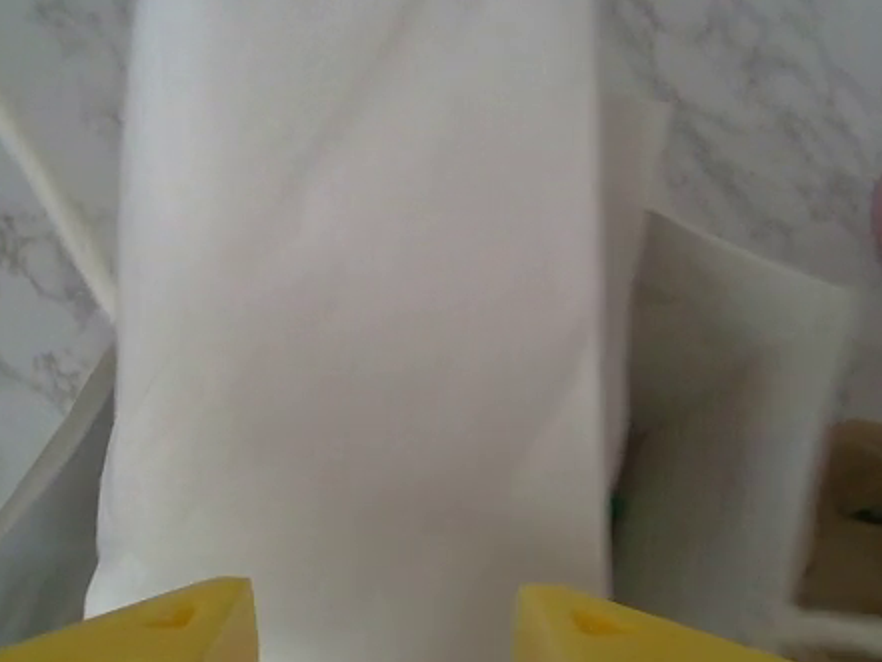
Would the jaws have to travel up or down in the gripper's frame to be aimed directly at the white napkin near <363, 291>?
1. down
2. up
2. up
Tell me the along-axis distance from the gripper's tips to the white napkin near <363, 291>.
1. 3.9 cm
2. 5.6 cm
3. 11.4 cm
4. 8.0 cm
1. 3.9 cm
